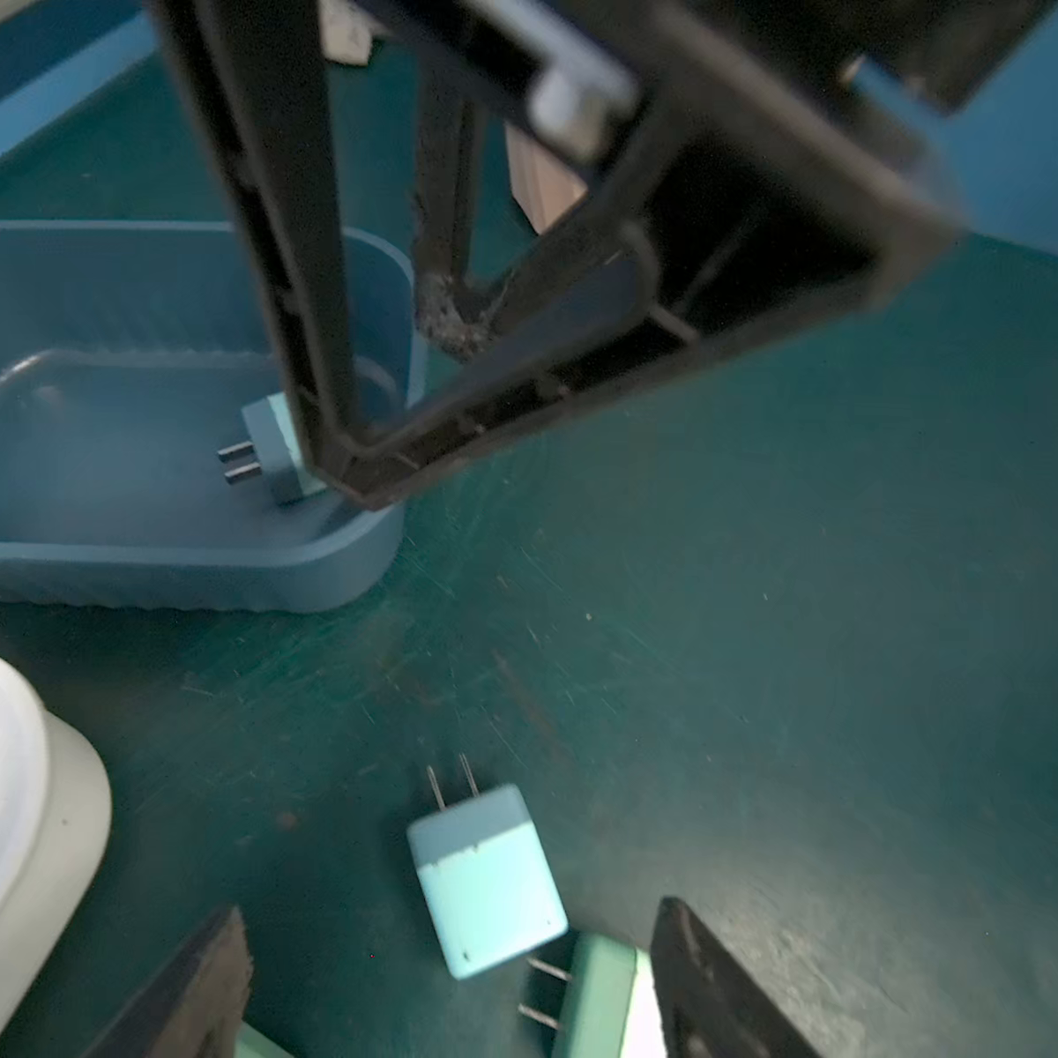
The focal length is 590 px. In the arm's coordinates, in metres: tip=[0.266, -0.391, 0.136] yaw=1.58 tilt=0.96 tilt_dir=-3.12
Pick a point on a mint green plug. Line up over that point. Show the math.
Mint green plug: at (592, 998)
Where the gripper would land: (456, 900)
Error right in the image ≈ 0.042 m
Error up in the image ≈ -0.024 m
Image right, in the arm's axes = (cos(yaw), sin(yaw)) = (cos(1.58), sin(1.58)) = (-0.009, 1.000)
Image up, in the arm's axes = (-sin(yaw), cos(yaw)) = (-1.000, -0.009)
Move = error right * image right + error up * image up = 0.042 * (-0.009, 1.000) + (-0.024) * (-1.000, -0.009) = (0.024, 0.042) m
Target = tip + move = (0.266, -0.391) + (0.024, 0.042) = (0.290, -0.349) m
Distance to move = sqrt(0.024^2 + 0.042^2) = 0.048 m
Lined up before moving (within 0.02 m)? 0.048 >= 0.02, so no
